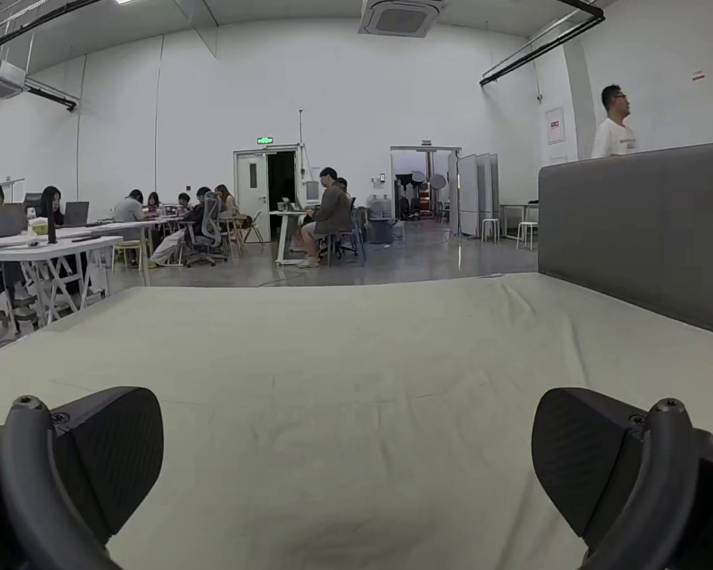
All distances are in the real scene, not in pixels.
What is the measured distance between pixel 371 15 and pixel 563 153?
6001 mm

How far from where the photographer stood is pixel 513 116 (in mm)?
7045

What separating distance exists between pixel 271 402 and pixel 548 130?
9093 millimetres

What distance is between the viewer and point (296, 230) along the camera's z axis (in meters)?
4.531

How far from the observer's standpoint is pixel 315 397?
1.998 feet

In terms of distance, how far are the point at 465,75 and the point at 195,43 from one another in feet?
21.890

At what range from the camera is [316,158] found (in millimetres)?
6766

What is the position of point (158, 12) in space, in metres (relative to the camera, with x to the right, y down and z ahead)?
(-4.300, -5.659, 4.460)

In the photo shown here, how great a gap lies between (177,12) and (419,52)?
5769mm

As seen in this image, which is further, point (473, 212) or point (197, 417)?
point (473, 212)

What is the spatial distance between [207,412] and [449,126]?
25.960 ft

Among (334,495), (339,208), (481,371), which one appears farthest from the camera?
(339,208)

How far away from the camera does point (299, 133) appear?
6562 millimetres

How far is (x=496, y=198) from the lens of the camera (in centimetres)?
635.5

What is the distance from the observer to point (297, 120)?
648.3 centimetres

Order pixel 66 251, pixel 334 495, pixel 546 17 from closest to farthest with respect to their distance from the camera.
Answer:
pixel 334 495 → pixel 66 251 → pixel 546 17

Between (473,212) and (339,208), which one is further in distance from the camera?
(473,212)

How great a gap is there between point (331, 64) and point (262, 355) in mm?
7455

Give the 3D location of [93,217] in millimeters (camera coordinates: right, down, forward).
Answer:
(-6483, -1393, 6301)

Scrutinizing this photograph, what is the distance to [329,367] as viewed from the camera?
72.4cm

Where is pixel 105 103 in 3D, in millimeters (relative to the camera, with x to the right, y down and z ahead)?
(-6218, -4193, 5610)

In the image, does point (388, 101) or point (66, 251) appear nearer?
point (66, 251)

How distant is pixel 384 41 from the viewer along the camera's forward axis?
6194mm
